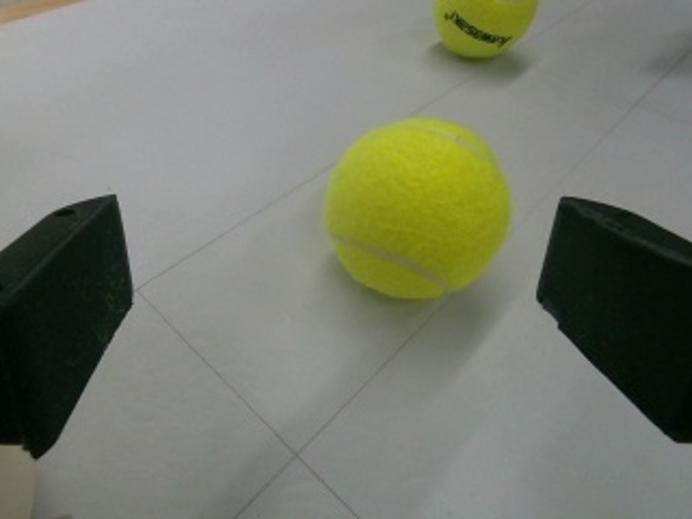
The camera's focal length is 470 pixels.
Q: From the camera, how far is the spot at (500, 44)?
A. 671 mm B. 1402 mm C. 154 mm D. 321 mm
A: D
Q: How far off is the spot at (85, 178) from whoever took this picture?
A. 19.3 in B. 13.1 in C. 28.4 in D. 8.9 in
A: D
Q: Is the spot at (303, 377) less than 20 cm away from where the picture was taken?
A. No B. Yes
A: B
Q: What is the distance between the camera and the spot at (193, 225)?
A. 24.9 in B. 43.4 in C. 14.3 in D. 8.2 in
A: D
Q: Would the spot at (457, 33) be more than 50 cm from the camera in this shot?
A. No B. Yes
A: A
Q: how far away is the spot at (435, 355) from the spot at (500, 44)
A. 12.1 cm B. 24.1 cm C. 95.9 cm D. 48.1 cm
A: B
